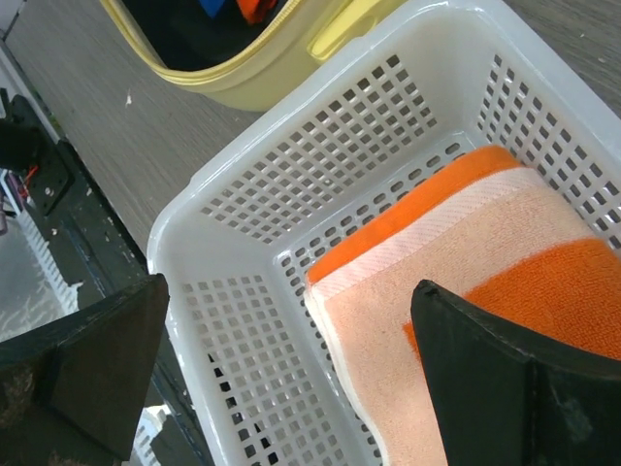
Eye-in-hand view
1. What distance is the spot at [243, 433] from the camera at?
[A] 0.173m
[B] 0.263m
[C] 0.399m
B
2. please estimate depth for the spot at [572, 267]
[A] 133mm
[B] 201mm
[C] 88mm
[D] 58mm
B
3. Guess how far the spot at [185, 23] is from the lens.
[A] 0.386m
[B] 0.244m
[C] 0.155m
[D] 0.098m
A
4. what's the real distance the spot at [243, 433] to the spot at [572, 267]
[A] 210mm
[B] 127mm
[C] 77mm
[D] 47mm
A
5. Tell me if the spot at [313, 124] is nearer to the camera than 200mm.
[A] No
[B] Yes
A
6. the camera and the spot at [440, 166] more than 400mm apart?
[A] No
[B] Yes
A
